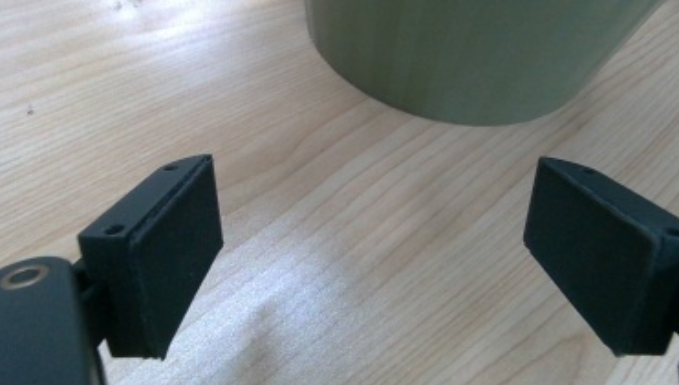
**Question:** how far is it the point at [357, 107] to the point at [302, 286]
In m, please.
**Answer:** Roughly 0.089 m in a straight line.

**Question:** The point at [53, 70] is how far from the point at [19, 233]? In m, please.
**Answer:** Somewhere around 0.087 m.

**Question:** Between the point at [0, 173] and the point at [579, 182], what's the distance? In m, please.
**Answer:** roughly 0.203 m

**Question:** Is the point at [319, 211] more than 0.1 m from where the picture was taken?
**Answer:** yes

